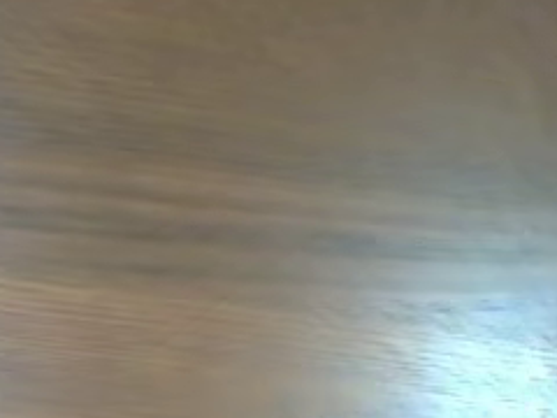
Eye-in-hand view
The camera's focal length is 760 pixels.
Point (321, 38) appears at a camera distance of 7in.
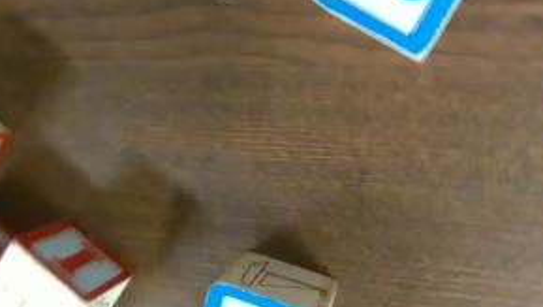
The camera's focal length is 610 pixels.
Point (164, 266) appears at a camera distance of 8in.
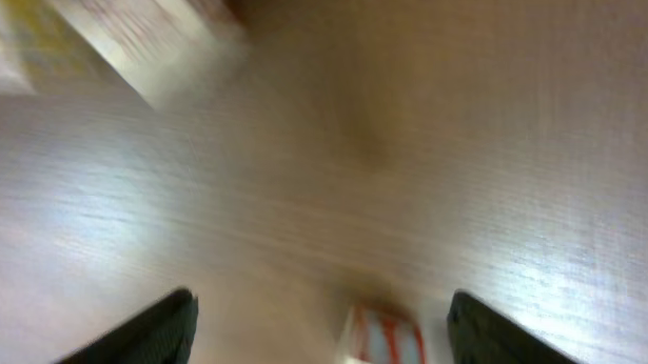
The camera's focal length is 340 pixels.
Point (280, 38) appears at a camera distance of 4in.
